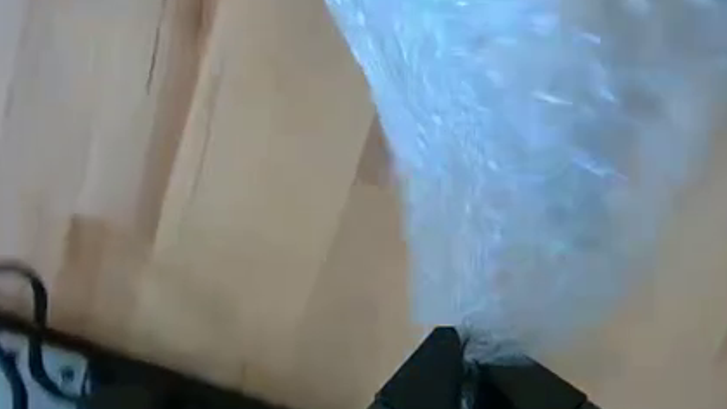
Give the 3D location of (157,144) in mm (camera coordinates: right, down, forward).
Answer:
(-110, -31, 315)

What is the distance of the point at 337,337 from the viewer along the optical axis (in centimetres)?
32.6

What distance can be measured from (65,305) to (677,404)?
0.37 m

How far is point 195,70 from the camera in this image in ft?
1.01

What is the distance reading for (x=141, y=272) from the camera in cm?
32.7

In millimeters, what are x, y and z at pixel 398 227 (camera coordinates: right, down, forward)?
(20, 13, 312)

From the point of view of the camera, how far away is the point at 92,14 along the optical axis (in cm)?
30.7

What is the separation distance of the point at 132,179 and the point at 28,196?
6.0cm

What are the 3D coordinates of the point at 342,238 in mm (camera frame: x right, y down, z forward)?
(-11, 19, 316)

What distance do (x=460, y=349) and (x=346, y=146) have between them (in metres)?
0.23

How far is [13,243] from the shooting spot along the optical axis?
0.33 meters

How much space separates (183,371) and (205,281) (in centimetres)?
5.9

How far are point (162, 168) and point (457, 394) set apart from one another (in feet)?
0.90

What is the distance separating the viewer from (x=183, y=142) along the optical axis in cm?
31.4

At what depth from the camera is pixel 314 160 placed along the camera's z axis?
0.31 meters

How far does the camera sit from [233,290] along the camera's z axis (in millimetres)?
325

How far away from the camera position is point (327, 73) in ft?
0.99

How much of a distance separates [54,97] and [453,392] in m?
0.31
